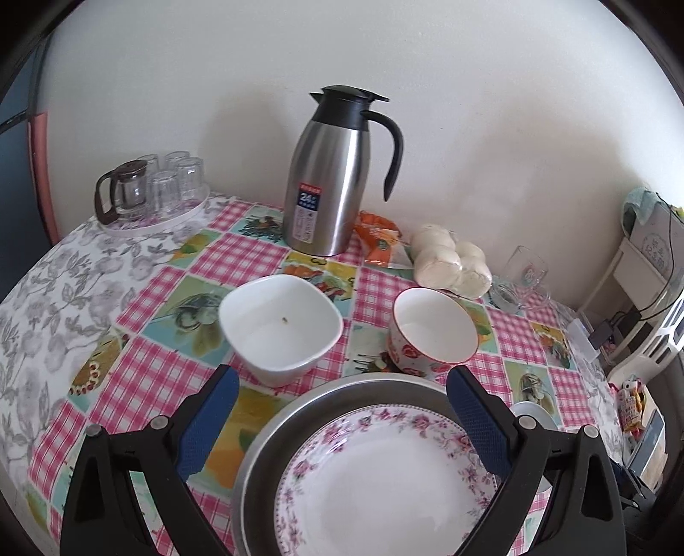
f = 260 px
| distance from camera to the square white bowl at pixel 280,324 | 309 mm |
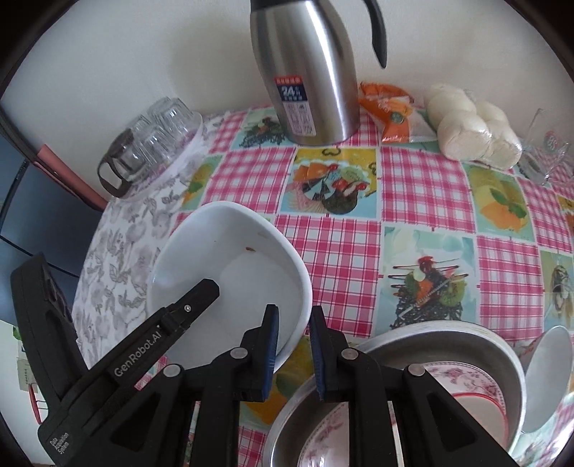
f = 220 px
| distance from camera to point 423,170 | 235 mm |
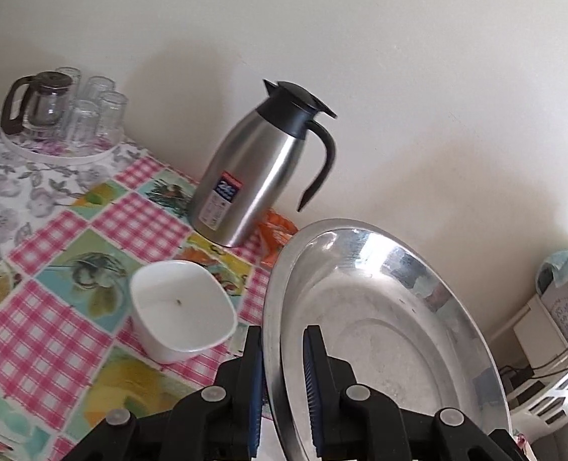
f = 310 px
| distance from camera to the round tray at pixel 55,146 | 417 mm |
